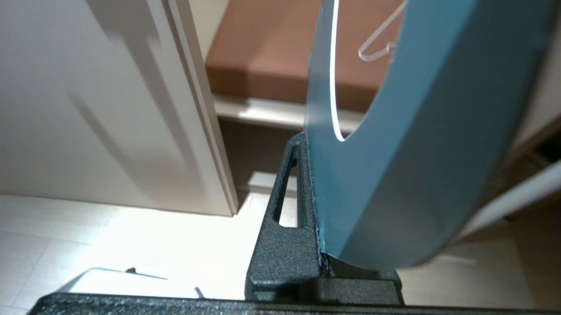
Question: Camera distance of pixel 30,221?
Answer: 37.6 in

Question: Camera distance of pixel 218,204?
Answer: 34.6 in

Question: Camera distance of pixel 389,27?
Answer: 27.2 in

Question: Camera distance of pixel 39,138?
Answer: 25.3 in

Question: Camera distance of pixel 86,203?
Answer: 38.6 in

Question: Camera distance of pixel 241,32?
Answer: 25.9 in

